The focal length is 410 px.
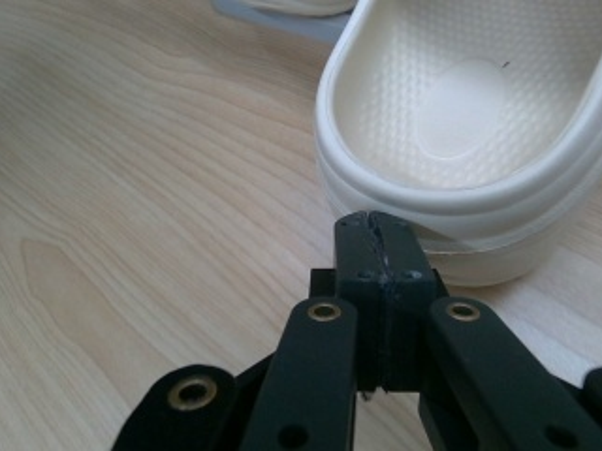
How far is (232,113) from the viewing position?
210 mm

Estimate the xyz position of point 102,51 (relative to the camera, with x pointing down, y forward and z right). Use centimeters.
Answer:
(-10.9, 26.7, -12.4)

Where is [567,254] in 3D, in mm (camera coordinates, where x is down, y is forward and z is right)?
(10, 133, 92)

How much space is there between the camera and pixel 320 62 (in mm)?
206

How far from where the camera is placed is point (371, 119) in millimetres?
140

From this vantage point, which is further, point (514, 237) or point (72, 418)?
point (72, 418)

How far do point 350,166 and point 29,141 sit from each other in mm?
227

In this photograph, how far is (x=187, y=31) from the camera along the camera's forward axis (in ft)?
0.82

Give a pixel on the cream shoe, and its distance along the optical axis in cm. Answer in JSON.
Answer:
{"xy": [473, 123], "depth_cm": 13.1}

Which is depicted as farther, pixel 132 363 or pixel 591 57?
pixel 132 363

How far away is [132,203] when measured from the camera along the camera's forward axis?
0.20 metres

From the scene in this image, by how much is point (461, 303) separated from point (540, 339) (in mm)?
75

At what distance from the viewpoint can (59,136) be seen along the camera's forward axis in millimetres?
243

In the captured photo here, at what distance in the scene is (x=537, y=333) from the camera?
127 millimetres

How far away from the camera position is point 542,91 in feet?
0.39

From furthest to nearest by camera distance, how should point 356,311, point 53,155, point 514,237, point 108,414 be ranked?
1. point 53,155
2. point 108,414
3. point 514,237
4. point 356,311

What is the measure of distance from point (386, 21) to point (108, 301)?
16.0 centimetres

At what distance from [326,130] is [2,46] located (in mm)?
306
